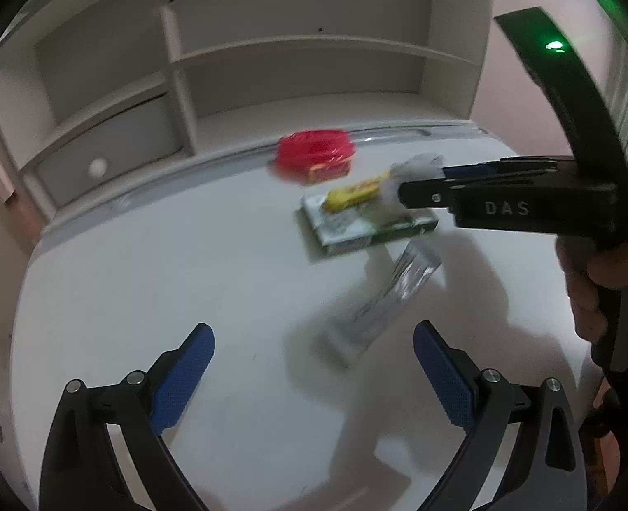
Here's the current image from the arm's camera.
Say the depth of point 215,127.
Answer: About 334 millimeters
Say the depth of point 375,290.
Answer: About 172 millimeters
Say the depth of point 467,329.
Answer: About 154 millimeters
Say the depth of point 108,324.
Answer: About 152 millimeters
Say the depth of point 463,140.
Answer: About 331 millimeters
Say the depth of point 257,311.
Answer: About 163 millimeters
